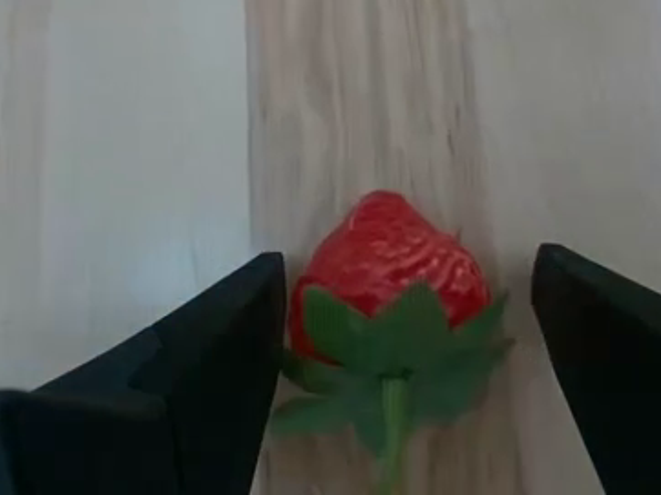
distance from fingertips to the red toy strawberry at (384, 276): 2 centimetres
